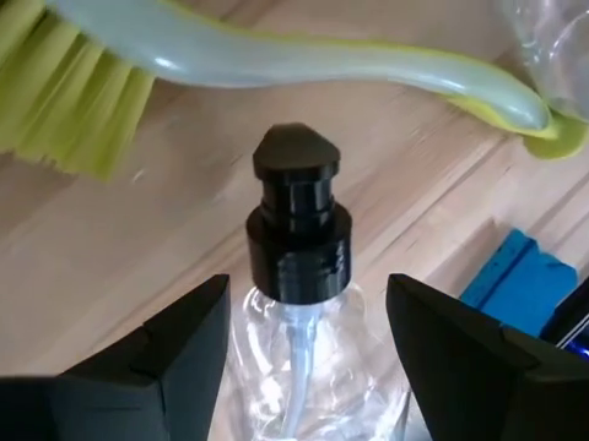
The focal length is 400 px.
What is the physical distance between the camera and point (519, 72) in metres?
0.191

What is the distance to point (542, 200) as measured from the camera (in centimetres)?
25.9

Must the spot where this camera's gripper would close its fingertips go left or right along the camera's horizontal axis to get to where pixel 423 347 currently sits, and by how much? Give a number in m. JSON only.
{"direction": "right", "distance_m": 0.022}

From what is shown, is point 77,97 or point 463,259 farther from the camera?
point 463,259

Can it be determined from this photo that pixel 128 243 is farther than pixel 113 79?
Yes

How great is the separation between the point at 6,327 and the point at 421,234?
18.3 centimetres

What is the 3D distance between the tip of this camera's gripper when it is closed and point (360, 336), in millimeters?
128

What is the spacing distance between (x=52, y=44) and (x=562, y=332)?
0.412m

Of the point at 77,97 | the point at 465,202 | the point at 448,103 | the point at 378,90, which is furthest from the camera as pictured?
the point at 465,202

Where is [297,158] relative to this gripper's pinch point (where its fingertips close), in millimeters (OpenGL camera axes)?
(-5, 35, 5)

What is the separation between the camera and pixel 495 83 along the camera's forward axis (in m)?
0.152

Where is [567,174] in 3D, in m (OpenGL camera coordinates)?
(0.174, 0.029, -0.260)

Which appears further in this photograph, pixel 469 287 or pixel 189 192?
pixel 469 287

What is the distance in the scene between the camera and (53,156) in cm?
8.2

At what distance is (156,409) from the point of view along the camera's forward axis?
56 millimetres

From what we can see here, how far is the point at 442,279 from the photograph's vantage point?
0.241m

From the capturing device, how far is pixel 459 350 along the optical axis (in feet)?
0.241

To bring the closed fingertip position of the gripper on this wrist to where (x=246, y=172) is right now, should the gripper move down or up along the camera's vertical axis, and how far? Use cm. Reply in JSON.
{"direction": "up", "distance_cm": 3.6}

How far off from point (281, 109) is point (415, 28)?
0.061m

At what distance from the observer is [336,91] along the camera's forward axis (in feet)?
0.474

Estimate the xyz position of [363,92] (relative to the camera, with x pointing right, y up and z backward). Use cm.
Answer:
(2.6, 4.8, -15.1)

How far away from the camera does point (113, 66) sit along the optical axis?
83 mm

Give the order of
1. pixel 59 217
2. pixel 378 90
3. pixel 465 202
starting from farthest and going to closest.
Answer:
pixel 465 202, pixel 378 90, pixel 59 217

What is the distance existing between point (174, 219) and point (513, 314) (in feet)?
0.797

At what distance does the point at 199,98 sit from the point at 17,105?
0.179 feet

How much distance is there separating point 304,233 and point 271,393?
124mm

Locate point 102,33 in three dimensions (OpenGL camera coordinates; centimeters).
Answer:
(-3.8, 3.7, -7.7)
